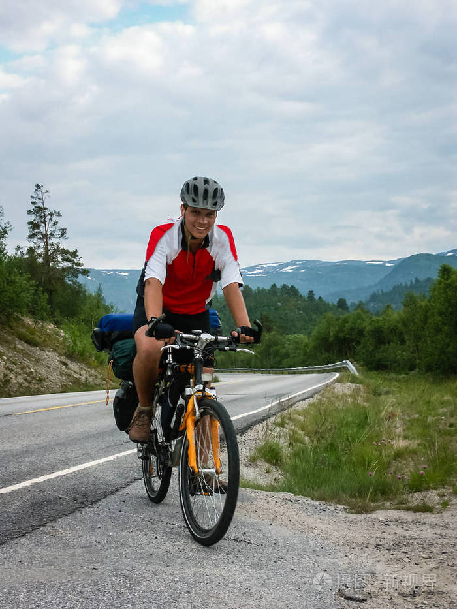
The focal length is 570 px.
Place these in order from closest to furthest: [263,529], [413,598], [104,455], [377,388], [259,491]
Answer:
[413,598] < [263,529] < [259,491] < [104,455] < [377,388]

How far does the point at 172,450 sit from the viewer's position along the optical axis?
12.7ft

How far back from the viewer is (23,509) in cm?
395

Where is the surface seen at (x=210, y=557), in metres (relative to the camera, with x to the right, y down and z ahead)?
(-0.10, 1.38, 3.08)

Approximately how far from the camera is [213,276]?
414 centimetres

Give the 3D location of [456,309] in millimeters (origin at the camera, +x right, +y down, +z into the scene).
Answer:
(27467, 631, 68312)

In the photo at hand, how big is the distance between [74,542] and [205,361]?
133 cm

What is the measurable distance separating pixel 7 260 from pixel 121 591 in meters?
22.2

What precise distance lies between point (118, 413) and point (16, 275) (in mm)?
19152

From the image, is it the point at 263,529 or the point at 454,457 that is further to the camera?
the point at 454,457

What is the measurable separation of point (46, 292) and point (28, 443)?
1366 inches

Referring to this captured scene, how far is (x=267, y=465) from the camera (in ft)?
23.4

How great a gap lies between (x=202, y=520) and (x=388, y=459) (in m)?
4.26

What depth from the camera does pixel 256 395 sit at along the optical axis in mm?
17141

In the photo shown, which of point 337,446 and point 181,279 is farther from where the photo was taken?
point 337,446

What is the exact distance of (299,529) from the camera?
3.77 metres

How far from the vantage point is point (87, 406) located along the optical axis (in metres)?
11.8

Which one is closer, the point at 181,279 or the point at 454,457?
the point at 181,279

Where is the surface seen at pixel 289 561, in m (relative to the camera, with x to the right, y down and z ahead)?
(0.33, 1.41, 3.10)

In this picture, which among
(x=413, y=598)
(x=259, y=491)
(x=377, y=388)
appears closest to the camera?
(x=413, y=598)

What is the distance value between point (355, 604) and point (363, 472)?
11.6ft

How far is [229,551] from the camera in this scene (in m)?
3.20

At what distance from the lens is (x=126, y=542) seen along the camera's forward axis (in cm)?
331
